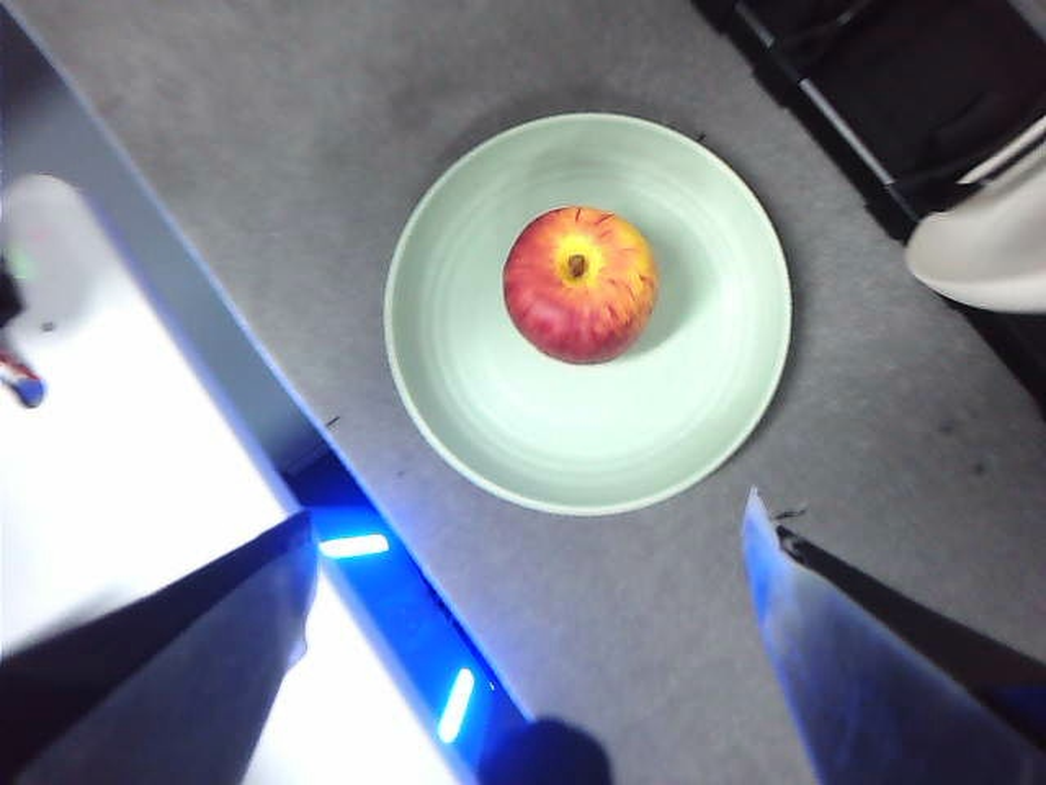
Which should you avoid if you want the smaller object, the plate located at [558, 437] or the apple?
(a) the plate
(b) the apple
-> a
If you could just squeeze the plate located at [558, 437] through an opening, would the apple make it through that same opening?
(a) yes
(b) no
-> a
